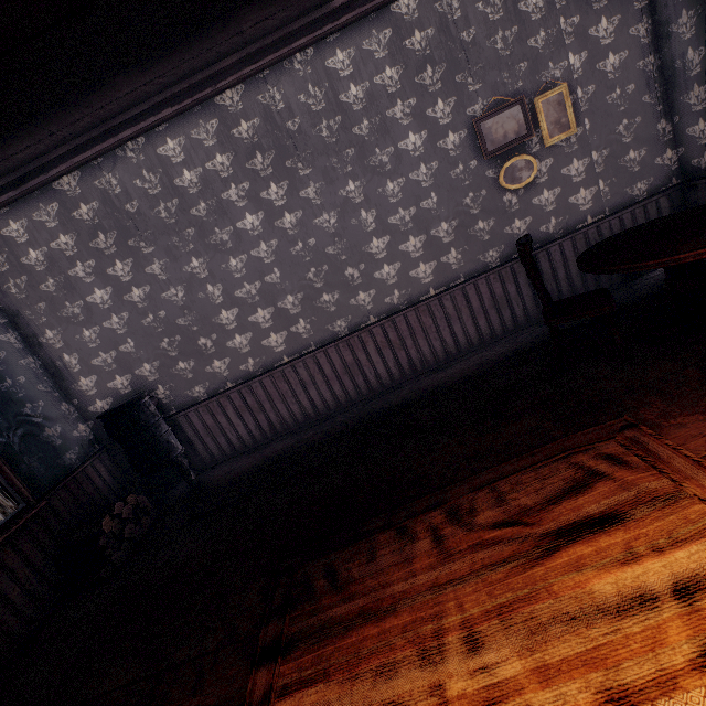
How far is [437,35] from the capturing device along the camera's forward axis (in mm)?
3623

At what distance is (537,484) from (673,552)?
2.22ft

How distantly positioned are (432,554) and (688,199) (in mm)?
4937

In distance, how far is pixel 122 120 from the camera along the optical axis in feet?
11.9

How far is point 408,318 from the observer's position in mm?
4344

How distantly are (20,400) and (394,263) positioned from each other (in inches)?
176

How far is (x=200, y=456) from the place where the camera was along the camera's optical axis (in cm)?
472

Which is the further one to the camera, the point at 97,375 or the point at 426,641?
the point at 97,375

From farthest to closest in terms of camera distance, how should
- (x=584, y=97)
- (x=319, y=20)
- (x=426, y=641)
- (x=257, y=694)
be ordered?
(x=584, y=97), (x=319, y=20), (x=257, y=694), (x=426, y=641)

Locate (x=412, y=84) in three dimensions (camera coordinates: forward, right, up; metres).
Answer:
(3.73, 0.62, 2.84)

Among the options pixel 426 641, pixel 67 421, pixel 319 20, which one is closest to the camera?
pixel 426 641

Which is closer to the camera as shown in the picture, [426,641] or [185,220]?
[426,641]

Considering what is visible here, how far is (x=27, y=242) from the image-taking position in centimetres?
397

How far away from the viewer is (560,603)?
5.01ft

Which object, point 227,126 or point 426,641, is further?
point 227,126

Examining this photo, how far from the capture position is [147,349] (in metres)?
4.35

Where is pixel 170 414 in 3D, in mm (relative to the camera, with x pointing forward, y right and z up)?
(4586, -2372, -795)

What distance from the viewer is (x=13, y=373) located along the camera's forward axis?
3.96 m

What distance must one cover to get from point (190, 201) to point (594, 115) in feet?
14.9

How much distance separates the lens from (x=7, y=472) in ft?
11.2

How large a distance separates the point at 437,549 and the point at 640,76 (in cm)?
517

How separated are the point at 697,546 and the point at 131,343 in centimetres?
513

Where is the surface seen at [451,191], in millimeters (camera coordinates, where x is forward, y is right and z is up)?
(4020, 1124, 1840)
